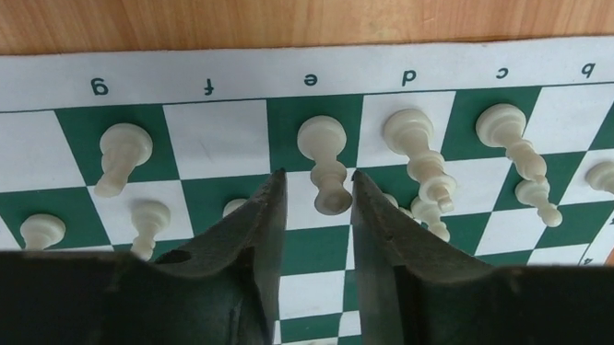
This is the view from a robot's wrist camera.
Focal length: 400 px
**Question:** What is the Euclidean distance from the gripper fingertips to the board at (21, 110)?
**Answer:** The gap is 10.7 centimetres.

